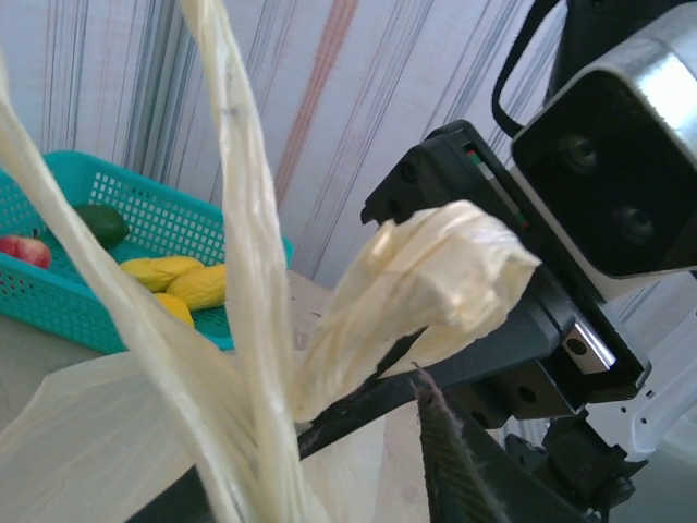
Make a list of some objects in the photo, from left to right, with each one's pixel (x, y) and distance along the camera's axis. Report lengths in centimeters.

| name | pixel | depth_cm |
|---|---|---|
| red apple | [35, 252] | 47.9 |
| green avocado | [106, 222] | 56.5 |
| yellow squash | [156, 275] | 53.9 |
| teal plastic basket | [162, 220] | 61.5 |
| yellow squash | [173, 304] | 48.3 |
| yellow squash | [199, 289] | 54.2 |

